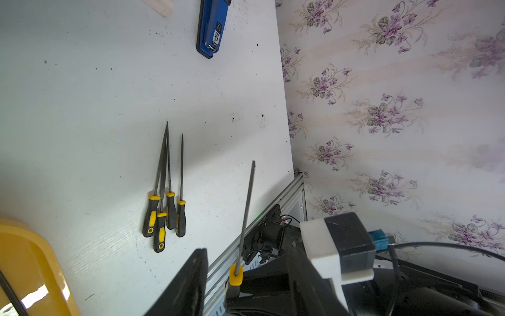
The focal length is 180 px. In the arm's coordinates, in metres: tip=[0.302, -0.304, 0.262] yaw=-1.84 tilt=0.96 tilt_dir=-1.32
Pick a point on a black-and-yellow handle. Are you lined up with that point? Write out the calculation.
Black-and-yellow handle: at (181, 215)
Spot straight below the gripper: (112, 188)
Offset right in the picture ≈ 0.098 m
Offset up in the picture ≈ -0.062 m
Picture right, in the arm's axes = (cos(yaw), sin(yaw)) = (cos(-1.84), sin(-1.84)) = (-0.266, -0.964)
Picture up, in the arm's axes = (-sin(yaw), cos(yaw)) = (0.964, -0.266)
Move = offset right × picture right + offset up × picture up = 0.098 × (-0.266, -0.964) + (-0.062) × (0.964, -0.266) = (-0.086, -0.078) m
Goal = tip + move = (0.302, -0.304) + (-0.086, -0.078) = (0.216, -0.382) m
Length of the move = √((-0.086)² + (-0.078)²) = 0.116 m
Lined up (within 0.02 m)? 0.116 ≥ 0.02, so no
